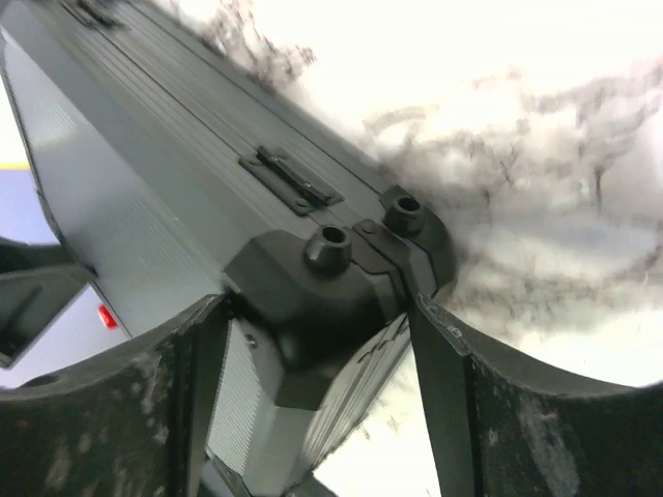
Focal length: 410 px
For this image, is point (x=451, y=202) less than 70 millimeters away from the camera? Nope.
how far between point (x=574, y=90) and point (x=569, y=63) About 9 millimeters.
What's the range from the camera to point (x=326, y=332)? Roughly 126 millimeters from the viewpoint.
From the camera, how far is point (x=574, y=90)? Roughly 133 millimeters from the viewpoint.
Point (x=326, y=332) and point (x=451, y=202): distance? They're about 92 millimeters apart.
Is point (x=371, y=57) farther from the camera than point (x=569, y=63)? Yep.
